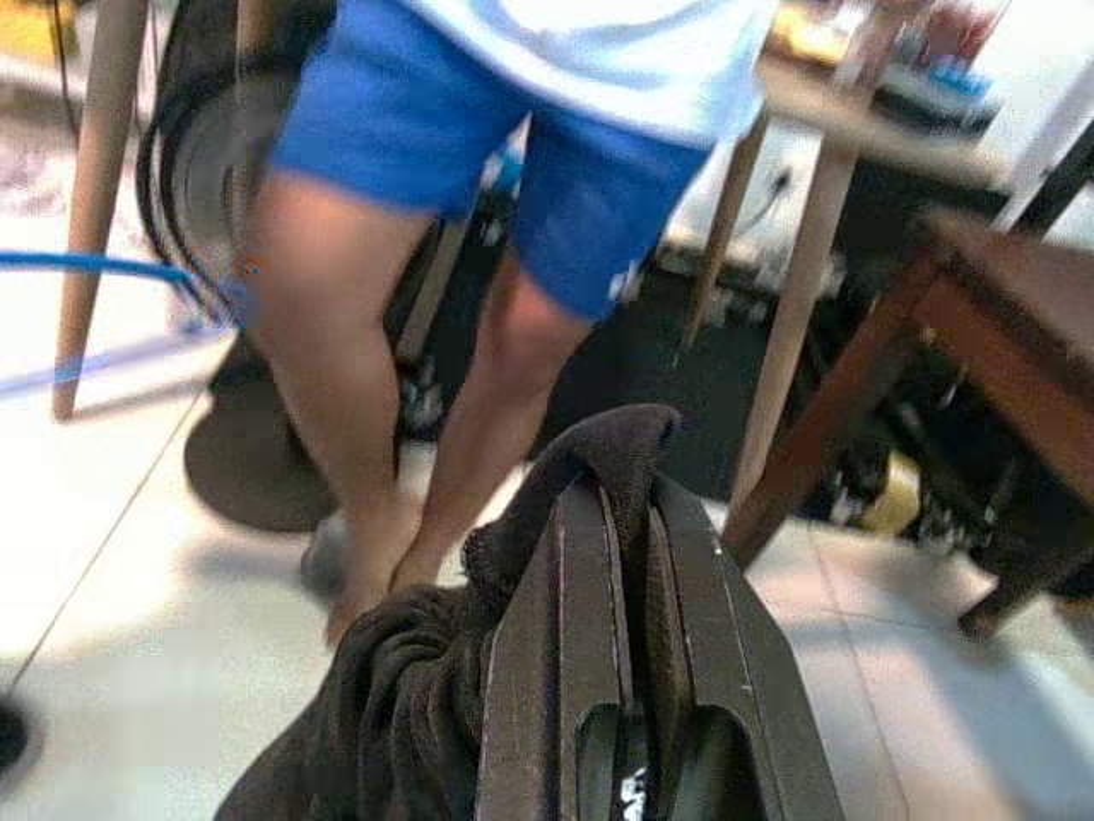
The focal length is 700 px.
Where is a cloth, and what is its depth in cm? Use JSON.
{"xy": [397, 118], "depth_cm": 51.9}
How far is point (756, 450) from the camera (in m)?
1.048
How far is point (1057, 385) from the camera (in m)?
0.495
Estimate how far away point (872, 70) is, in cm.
81.7
